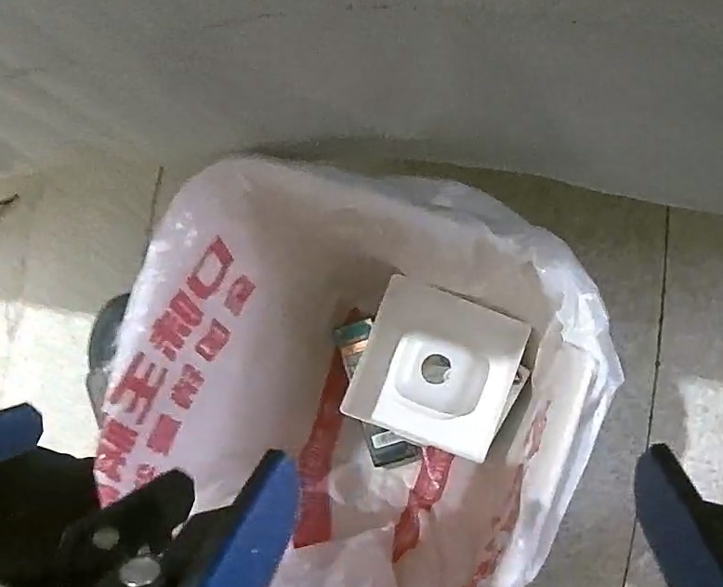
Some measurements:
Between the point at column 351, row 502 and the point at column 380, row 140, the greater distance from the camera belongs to the point at column 351, row 502.
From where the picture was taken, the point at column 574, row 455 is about 9 inches away.
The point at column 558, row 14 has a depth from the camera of 5 inches.
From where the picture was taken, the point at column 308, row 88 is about 7 inches away.
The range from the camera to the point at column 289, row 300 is 16 inches.
